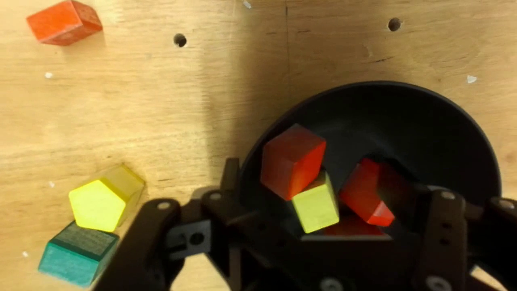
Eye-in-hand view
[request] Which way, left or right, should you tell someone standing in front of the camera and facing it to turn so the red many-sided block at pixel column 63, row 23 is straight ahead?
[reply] Right.
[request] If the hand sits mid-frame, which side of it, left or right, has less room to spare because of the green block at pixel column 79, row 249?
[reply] Left.
